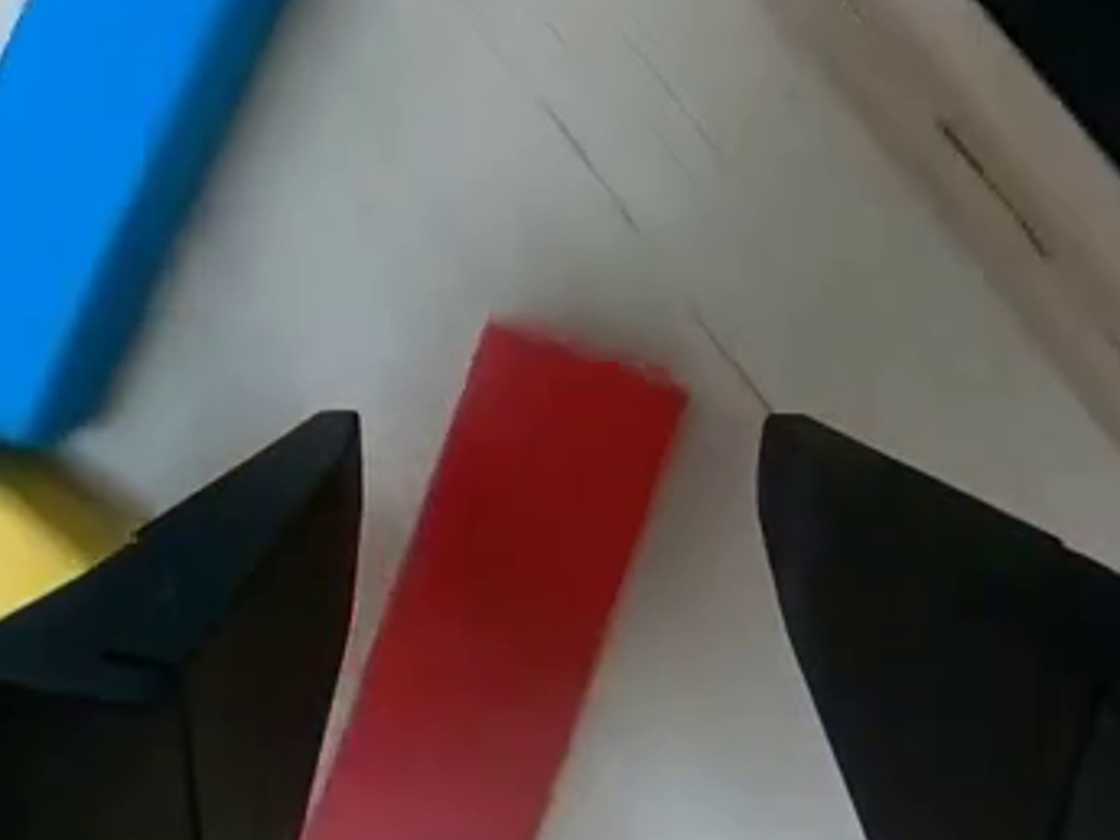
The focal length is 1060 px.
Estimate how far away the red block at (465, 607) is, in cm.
11.9
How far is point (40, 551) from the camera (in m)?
0.12
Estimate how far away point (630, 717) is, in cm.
13.0
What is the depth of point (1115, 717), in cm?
5.6
